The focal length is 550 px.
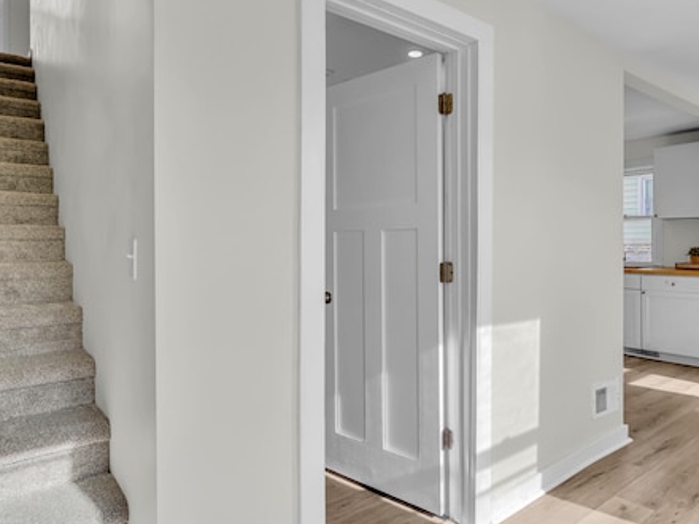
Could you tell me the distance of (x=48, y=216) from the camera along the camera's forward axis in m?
2.93

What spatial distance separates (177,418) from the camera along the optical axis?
147 cm

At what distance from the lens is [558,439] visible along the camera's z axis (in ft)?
9.11

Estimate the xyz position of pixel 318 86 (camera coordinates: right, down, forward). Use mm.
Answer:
(-95, -550, 1733)

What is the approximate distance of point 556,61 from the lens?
2705mm

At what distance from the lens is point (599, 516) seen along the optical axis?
7.88ft

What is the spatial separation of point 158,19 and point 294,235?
0.68 m

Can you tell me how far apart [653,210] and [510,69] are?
4171mm

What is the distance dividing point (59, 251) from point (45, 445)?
1213 mm

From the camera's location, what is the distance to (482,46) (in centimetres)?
228

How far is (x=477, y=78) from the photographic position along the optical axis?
7.49 ft

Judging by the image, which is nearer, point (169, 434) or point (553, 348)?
point (169, 434)

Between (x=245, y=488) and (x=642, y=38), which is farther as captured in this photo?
(x=642, y=38)

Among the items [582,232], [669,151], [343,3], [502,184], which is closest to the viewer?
[343,3]

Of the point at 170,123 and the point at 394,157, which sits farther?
the point at 394,157

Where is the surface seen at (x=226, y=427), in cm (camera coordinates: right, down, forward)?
(-34, 46, 157)

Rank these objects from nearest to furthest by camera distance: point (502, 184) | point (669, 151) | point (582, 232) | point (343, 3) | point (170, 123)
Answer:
point (170, 123) → point (343, 3) → point (502, 184) → point (582, 232) → point (669, 151)

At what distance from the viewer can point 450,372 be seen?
7.87 ft

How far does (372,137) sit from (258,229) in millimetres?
1235

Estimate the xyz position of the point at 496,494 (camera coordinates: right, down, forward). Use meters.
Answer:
(0.64, 1.02, 2.42)

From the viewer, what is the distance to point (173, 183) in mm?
1453

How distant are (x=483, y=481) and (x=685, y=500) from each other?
40.1 inches

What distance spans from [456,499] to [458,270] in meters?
0.99
